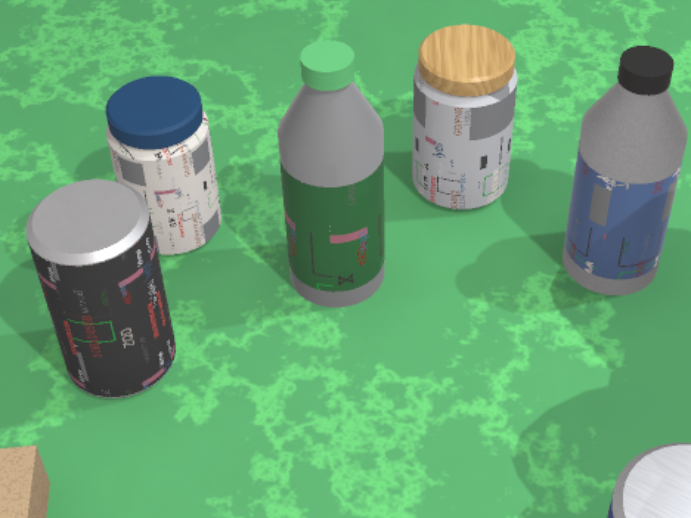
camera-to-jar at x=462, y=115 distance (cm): 72.7
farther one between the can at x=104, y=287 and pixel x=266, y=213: pixel x=266, y=213
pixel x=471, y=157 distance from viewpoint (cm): 75.2
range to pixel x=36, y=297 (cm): 74.9
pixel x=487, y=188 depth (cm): 77.8
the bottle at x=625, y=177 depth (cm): 66.3
